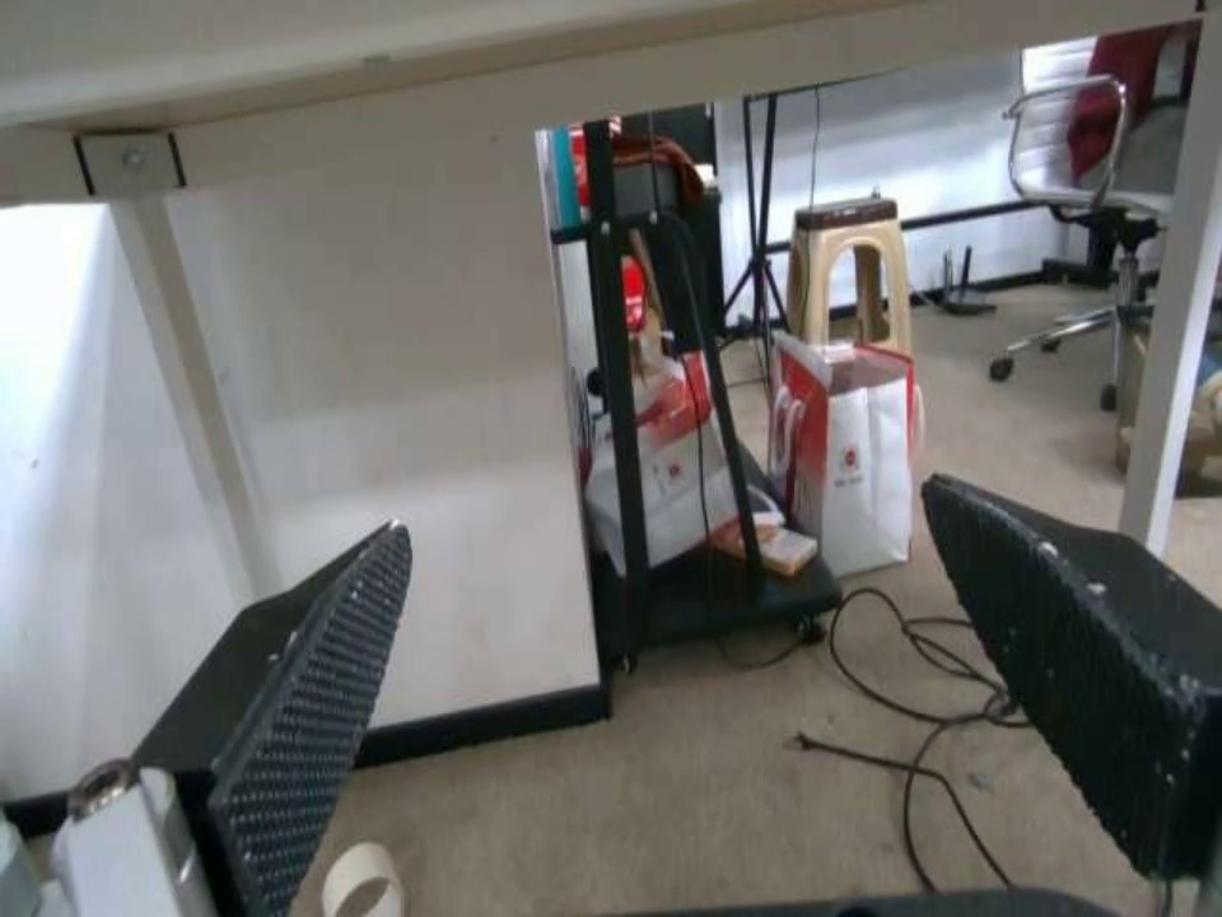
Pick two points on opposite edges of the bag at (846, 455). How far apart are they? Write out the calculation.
True size ≈ 27.5 cm
Edge pixels: (769, 452), (910, 458)
Apparent size = sqrt((910 - 769)^2 + (458 - 452)^2) = 141 px
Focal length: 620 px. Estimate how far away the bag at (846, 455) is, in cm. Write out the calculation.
Distance = focal length * true size / apparent size = 620 * 27.5 / 141 = 120.9 cm
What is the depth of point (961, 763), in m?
0.817
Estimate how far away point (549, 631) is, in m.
0.944
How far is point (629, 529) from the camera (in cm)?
104.6
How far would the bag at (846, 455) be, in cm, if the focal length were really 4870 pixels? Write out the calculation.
Distance = focal length * true size / apparent size = 4870 * 27.5 / 141 = 949.8 cm
